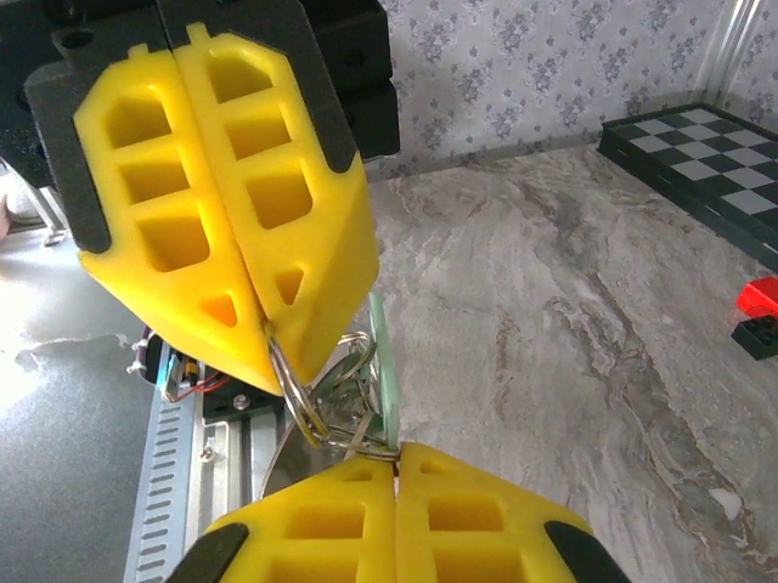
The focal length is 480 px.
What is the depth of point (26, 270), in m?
0.590
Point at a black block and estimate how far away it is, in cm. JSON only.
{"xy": [755, 334], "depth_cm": 41.9}
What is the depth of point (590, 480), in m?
0.351
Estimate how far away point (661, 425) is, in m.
0.379
